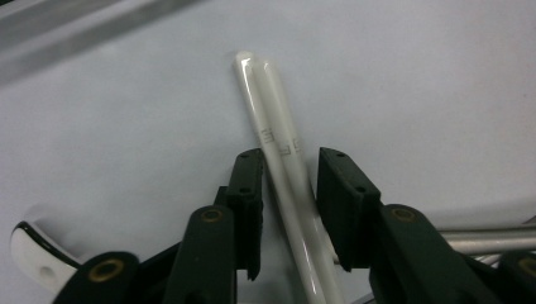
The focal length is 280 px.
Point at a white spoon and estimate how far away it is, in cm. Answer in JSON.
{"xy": [29, 243], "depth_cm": 9.6}
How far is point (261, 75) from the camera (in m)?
0.109
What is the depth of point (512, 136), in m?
0.126
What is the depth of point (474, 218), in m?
0.124
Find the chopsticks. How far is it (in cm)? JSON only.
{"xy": [272, 108], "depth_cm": 10.9}
